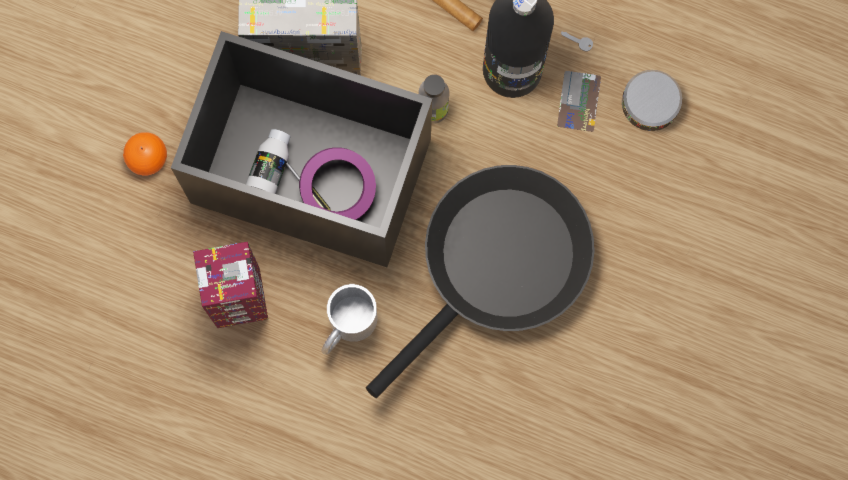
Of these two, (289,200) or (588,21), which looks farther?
(588,21)

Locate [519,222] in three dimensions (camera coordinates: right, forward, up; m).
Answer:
(0.138, 2.657, 0.025)

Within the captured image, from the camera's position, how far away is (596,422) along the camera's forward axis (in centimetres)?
260.5

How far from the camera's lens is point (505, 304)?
8.640 feet

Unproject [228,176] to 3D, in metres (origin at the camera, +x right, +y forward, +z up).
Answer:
(-0.283, 2.669, 0.092)

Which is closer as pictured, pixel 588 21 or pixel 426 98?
pixel 426 98

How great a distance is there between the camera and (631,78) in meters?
2.67

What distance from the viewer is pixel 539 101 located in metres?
2.70

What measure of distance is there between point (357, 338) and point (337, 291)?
86 millimetres

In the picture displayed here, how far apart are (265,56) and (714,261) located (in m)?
0.71

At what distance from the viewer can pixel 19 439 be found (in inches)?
102.23

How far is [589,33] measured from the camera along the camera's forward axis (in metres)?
2.72

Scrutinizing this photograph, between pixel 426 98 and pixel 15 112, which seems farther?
pixel 15 112

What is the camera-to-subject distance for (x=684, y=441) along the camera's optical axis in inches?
102.38

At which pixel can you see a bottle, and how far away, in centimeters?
(437, 96), 257.4 centimeters

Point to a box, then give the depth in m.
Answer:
[306,29], 2.488 m

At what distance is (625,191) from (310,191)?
45.6cm

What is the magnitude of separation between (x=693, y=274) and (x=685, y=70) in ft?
1.00

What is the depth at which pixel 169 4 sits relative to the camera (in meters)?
2.72
